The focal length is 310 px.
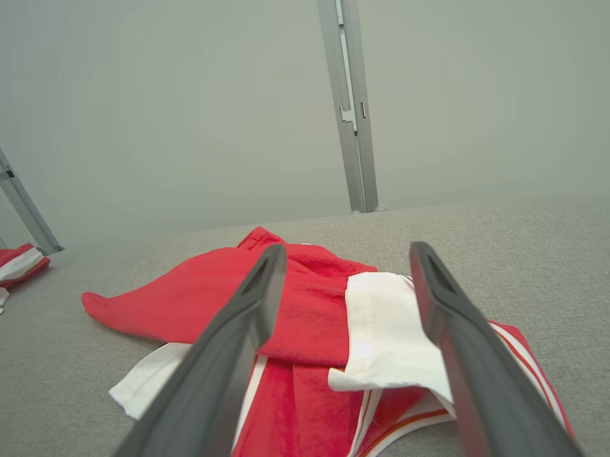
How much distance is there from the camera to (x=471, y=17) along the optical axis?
1.909 ft

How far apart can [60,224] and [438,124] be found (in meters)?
1.144

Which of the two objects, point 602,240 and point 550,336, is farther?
point 602,240

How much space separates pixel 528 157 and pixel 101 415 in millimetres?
857

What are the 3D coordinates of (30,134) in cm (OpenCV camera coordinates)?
(-75.0, -25.7, 90.3)

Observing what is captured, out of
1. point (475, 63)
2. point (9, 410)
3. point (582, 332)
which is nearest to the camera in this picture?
point (582, 332)

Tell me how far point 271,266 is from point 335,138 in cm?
69.1

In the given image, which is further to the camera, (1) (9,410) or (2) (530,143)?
(2) (530,143)

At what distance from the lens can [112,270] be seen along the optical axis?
492mm

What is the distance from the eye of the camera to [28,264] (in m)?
0.515

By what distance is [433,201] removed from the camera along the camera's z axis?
0.770m

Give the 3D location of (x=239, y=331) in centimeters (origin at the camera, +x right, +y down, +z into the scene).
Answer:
(-1.5, 2.4, 7.5)

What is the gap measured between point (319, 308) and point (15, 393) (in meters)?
0.303

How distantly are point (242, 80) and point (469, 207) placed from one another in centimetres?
56.8

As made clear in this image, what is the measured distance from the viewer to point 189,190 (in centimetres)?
88.6

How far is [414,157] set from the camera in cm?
73.1

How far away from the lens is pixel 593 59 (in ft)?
1.837

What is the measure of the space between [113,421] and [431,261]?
0.288 metres

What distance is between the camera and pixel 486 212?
0.421m

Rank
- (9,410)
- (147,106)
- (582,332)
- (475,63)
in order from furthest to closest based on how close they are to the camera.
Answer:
(147,106), (475,63), (9,410), (582,332)

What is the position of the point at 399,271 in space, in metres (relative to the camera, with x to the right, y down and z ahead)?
(0.104, 0.047, 0.333)

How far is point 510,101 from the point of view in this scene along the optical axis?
631 millimetres

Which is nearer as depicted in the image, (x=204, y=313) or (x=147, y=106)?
(x=204, y=313)
